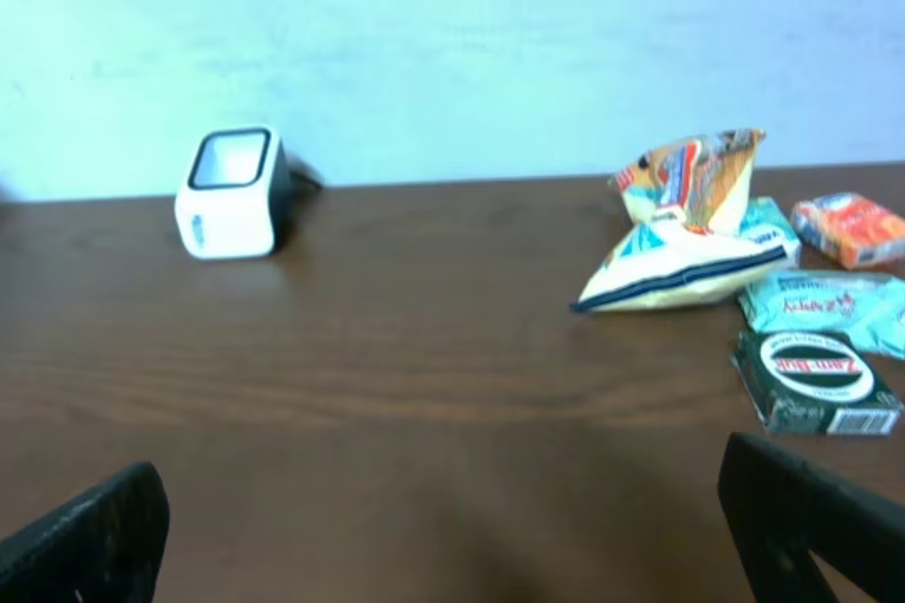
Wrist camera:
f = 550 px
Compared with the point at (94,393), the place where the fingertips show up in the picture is lower.
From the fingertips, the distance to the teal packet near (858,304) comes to 38 centimetres.
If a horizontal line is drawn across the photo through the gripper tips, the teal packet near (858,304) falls above it.
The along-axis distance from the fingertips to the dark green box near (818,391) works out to 18 centimetres.
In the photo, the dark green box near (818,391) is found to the right of the gripper.
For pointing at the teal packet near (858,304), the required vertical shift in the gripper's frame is down.
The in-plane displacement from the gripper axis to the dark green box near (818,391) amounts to 21 centimetres to the right and 10 centimetres down.
